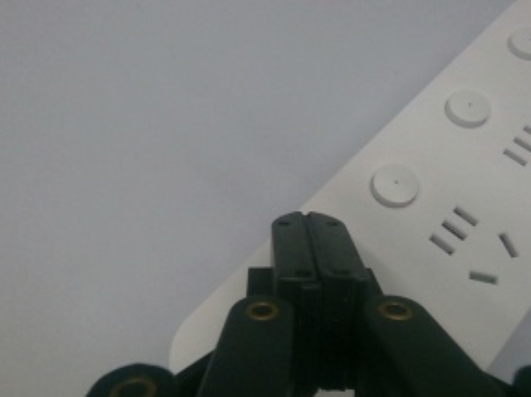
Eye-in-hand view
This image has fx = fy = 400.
How far do you reckon the round button at (394, 181) is from the power strip at (467, 197) (mm)?

around 23 mm

Set the gripper width for the round button at (394, 181): how wide is it (mm)?

around 14 mm

depth from camera for the power strip
Use mm.

around 123 mm

